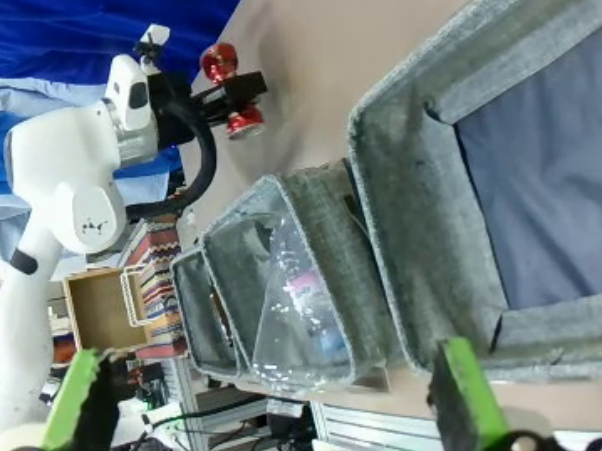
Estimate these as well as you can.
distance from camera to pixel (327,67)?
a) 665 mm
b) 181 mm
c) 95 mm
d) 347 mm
a) 665 mm
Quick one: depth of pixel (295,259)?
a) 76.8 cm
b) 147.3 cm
a) 76.8 cm
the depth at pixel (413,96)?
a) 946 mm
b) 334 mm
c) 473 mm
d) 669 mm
c) 473 mm
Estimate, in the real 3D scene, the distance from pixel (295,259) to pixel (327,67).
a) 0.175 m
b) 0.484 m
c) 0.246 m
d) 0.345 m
c) 0.246 m
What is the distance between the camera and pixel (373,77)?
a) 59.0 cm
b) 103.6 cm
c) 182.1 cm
a) 59.0 cm
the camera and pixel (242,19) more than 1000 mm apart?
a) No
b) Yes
a) No
